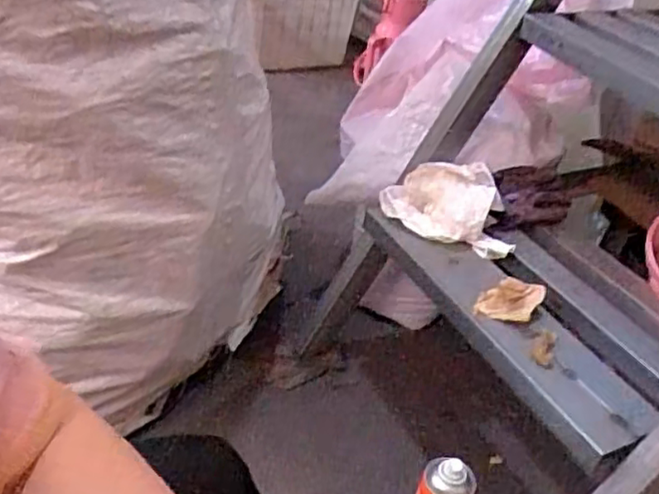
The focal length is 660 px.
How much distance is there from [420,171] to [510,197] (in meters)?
0.15

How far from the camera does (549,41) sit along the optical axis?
93.2cm

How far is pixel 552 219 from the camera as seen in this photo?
3.511ft

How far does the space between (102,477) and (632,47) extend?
2.966 feet

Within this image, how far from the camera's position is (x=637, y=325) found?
0.93m

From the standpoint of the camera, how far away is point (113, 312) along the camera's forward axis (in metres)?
0.82

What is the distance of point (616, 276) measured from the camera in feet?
3.10

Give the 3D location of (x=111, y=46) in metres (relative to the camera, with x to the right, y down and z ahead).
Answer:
(-0.239, -0.219, 0.722)

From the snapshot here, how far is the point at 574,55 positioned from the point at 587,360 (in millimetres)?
453

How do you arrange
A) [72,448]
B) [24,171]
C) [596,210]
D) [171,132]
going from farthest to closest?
1. [596,210]
2. [171,132]
3. [24,171]
4. [72,448]

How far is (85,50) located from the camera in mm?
708

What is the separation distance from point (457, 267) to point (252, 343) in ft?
1.34

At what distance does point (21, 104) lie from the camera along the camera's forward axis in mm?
683

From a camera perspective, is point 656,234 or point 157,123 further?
point 656,234

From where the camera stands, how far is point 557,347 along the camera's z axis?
81.5 centimetres

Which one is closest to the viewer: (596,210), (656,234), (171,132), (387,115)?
(171,132)

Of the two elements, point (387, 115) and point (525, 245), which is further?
point (387, 115)

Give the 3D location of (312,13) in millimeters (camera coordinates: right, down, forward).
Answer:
(-68, -955, 2702)

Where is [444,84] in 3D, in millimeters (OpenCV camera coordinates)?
(191, -269, 1094)

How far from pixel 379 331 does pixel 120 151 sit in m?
0.70

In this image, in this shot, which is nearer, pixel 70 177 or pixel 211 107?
pixel 70 177

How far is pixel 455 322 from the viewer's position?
2.993ft

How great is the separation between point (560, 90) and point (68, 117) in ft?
2.43
